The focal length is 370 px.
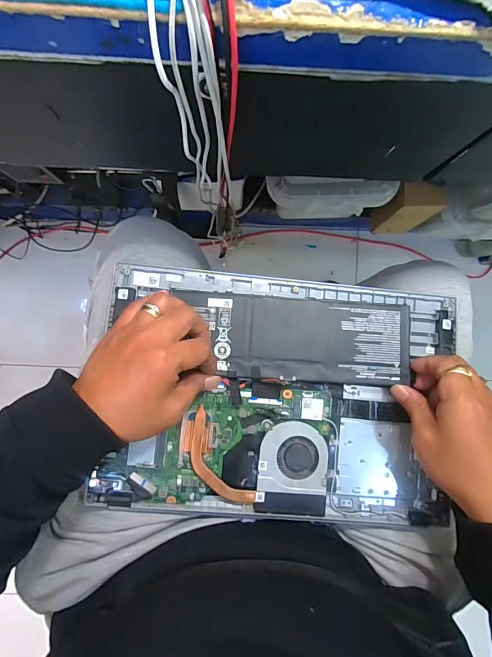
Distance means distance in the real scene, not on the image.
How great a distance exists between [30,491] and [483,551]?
14.29 inches

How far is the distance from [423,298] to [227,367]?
0.223 metres

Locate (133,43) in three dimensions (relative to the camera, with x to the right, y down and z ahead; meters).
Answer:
(-0.071, -0.179, 0.233)

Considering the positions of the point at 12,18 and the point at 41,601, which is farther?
the point at 41,601

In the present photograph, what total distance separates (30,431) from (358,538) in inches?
12.98

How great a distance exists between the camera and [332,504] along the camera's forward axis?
14.74 inches

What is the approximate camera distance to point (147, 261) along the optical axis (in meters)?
0.389

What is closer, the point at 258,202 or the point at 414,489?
the point at 414,489

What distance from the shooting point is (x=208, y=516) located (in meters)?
0.375

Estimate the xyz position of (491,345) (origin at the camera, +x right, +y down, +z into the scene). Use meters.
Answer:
(0.810, 0.057, 1.221)

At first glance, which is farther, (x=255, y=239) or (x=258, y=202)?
(x=255, y=239)

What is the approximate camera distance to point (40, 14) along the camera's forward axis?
21.4 centimetres

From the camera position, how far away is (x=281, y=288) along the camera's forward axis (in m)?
0.390

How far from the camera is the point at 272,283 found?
1.276 ft

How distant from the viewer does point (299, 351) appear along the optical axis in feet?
1.221

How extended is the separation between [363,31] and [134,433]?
0.310m

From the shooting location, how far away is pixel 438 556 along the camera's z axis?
1.257 feet

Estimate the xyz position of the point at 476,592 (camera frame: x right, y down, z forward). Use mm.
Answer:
(201, 230, 323)

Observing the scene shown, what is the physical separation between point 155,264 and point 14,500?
0.784 feet

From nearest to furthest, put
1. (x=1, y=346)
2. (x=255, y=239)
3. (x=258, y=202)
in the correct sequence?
(x=258, y=202) → (x=255, y=239) → (x=1, y=346)

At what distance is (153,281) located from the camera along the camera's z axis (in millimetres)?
383

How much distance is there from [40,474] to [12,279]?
975 mm

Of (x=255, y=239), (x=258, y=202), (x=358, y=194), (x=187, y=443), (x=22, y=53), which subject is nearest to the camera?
(x=22, y=53)
